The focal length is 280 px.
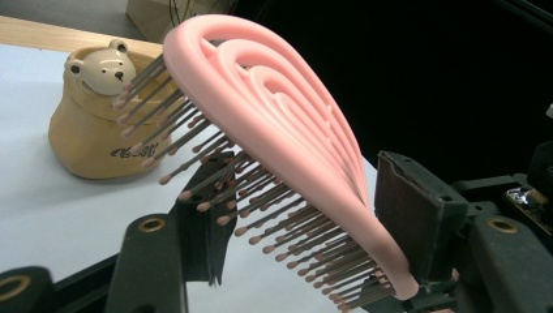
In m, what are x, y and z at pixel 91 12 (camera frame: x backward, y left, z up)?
(-1.604, 1.058, 0.825)

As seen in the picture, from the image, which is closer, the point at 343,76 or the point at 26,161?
the point at 26,161

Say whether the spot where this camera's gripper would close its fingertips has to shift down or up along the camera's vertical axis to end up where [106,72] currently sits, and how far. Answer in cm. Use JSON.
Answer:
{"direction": "up", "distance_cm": 5.5}

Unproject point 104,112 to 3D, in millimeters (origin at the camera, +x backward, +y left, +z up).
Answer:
(-177, 108, 28)

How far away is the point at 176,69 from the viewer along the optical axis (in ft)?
0.215

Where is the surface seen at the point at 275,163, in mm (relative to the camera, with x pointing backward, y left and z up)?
(-69, 0, -2)

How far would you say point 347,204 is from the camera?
0.077 metres

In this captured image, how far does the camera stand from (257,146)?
0.067 metres

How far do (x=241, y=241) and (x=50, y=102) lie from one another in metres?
0.207

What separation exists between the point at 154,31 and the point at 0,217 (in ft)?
5.641

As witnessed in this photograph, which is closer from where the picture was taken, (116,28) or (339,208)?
(339,208)

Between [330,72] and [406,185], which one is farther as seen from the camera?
[330,72]

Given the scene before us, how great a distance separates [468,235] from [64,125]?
0.755 ft

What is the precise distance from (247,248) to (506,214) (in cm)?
18.0

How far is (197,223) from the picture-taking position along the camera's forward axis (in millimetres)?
76

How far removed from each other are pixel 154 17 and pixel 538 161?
184.2 centimetres

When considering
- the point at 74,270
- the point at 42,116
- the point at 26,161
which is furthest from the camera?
the point at 42,116

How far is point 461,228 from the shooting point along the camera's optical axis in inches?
2.74

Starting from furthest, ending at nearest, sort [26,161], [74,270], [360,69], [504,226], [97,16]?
1. [97,16]
2. [360,69]
3. [26,161]
4. [74,270]
5. [504,226]

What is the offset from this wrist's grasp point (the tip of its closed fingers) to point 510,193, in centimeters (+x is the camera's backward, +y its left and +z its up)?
(-4.9, -12.5, -1.4)

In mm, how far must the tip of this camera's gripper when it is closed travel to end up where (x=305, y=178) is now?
42

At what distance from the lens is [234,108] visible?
0.213 feet

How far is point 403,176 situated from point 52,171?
23.2 cm

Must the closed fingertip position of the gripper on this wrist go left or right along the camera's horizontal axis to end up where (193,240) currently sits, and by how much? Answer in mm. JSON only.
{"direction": "left", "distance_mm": 32}

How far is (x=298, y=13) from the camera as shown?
1395mm

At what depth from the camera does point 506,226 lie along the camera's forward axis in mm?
66

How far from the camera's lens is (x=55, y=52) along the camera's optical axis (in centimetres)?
29.3
